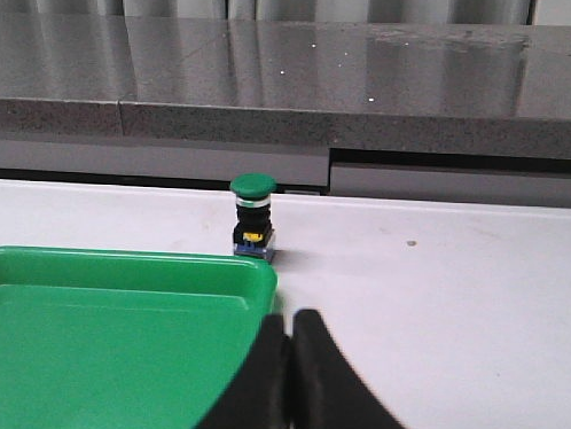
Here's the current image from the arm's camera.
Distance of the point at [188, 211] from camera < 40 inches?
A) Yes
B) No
A) Yes

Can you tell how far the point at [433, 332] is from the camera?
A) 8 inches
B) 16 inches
B) 16 inches

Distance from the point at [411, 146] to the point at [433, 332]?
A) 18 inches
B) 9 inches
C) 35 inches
B) 9 inches

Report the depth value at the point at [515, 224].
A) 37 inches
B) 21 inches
B) 21 inches

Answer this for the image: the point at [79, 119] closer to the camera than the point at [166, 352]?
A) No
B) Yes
A) No

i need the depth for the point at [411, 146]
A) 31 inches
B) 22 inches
B) 22 inches

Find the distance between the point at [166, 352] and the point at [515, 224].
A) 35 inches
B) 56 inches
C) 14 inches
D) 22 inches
C) 14 inches

